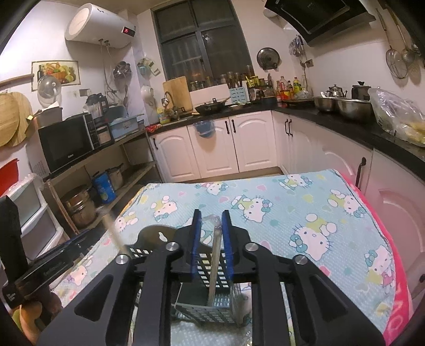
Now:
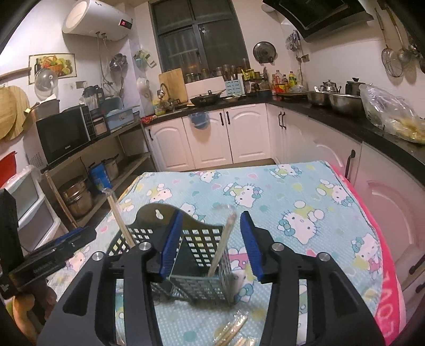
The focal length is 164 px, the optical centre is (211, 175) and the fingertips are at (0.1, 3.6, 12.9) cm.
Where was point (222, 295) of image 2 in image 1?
[231, 319]
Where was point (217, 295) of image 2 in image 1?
[226, 319]
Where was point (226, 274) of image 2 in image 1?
[235, 294]
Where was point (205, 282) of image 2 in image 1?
[213, 310]
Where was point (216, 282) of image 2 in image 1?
[226, 310]
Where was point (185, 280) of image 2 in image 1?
[191, 308]
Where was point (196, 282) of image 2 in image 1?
[204, 309]
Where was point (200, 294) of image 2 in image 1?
[207, 318]
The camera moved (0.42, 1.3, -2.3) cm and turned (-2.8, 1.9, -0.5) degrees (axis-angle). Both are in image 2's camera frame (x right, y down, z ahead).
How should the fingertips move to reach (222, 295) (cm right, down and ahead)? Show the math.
Match in image 1: (231, 319)
Lens distortion: too large to triangulate
Depth by eye ≈ 17.9 cm
Right of the camera ≈ 1.6 cm
Down from the camera ≈ 16.4 cm
Offset = (right, down, depth) − fingertips = (1.6, 16.4, 17.9) − (0.1, 3.6, 12.9) = (1.5, 12.8, 5.0) cm
Would the fingertips close on that exact spot? no
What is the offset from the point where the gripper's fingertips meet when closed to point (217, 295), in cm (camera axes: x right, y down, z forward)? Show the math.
Match in image 1: (226, 319)
Lens distortion: too large to triangulate
Depth by eye ≈ 18.3 cm
Right of the camera ≈ 0.9 cm
Down from the camera ≈ 16.9 cm
Offset = (right, down, depth) − fingertips = (0.9, 16.9, 18.3) − (0.1, 3.6, 12.9) = (0.8, 13.3, 5.4) cm
Would the fingertips close on that exact spot? no
